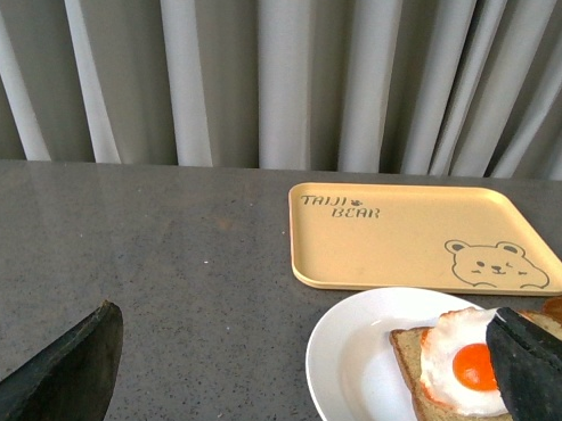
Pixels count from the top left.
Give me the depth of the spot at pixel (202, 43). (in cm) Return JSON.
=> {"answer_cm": 61.0}
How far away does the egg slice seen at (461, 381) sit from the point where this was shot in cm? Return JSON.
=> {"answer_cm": 32.6}
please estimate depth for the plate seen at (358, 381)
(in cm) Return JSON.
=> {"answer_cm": 37.9}
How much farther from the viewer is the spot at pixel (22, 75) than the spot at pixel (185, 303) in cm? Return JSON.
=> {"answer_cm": 18.0}
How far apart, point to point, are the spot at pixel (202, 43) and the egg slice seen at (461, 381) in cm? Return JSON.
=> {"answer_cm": 50.6}
